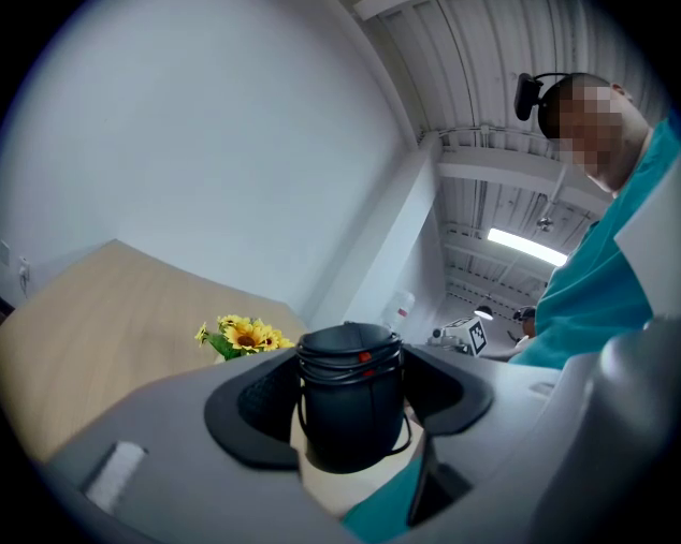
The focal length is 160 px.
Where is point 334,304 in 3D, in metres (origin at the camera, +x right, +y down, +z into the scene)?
(-0.046, 0.249, 1.236)

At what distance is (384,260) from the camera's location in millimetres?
1265

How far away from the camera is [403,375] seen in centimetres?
9.9

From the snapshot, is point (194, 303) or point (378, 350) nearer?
point (378, 350)

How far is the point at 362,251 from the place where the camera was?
1.26 meters

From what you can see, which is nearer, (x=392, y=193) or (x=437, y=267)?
(x=392, y=193)

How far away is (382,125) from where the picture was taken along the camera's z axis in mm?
1045

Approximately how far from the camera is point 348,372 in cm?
8.3

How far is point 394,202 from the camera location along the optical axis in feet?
4.14

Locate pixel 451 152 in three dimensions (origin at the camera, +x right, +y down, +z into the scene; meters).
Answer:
(1.215, -1.317, 1.334)

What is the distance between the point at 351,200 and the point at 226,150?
33.36 inches

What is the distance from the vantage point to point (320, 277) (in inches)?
47.43

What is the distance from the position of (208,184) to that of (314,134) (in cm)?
62.9

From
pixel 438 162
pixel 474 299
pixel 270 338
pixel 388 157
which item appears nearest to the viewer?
pixel 270 338

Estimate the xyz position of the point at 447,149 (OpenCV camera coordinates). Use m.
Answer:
(1.199, -1.388, 1.373)

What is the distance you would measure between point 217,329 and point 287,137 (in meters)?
0.93

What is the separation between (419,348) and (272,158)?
95.4 cm

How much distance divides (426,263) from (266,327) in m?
3.08

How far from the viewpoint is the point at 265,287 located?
924 millimetres

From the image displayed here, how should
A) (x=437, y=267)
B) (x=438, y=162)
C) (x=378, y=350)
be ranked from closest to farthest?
(x=378, y=350)
(x=438, y=162)
(x=437, y=267)

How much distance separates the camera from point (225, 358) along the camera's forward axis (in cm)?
26.5

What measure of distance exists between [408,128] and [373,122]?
1.399 ft

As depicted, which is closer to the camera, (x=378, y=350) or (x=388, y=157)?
(x=378, y=350)
